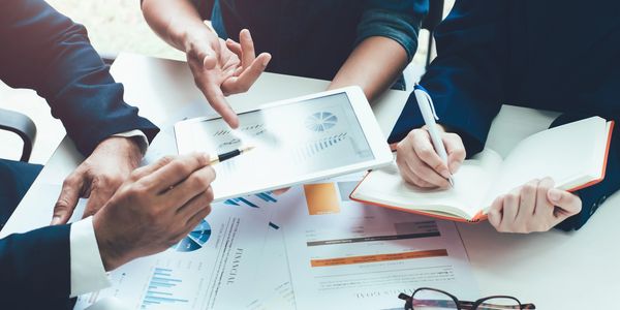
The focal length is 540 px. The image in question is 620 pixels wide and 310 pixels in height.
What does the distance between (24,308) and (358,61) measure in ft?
2.52

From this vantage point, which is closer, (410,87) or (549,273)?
(549,273)

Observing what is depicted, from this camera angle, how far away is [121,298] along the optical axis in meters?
0.76

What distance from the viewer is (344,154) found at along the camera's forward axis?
881 millimetres

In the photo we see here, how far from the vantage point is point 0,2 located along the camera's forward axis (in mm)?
1083

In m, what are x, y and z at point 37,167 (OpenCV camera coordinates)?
(-0.61, 0.03, 1.23)

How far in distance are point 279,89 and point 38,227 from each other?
1.74ft

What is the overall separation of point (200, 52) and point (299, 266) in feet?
1.58

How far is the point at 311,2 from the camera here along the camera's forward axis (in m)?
1.29

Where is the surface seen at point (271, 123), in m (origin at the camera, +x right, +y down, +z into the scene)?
(-0.07, -0.06, 0.97)

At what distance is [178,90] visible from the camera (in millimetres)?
1146

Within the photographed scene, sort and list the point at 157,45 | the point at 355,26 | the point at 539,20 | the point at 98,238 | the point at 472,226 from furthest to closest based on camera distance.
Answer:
1. the point at 157,45
2. the point at 355,26
3. the point at 539,20
4. the point at 472,226
5. the point at 98,238

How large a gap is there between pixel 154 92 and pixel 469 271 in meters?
0.72

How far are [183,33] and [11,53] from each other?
1.12 ft

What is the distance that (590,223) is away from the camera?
0.87 meters

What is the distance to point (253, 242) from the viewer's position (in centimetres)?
84

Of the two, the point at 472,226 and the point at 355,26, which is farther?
the point at 355,26

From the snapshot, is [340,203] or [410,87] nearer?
[340,203]

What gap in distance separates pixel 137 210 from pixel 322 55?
31.2 inches

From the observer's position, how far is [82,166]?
35.9 inches

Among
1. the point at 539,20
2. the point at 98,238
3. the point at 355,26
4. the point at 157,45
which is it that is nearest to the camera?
the point at 98,238

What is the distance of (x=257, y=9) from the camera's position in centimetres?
134

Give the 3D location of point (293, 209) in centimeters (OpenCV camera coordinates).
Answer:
(-3, 9, 91)
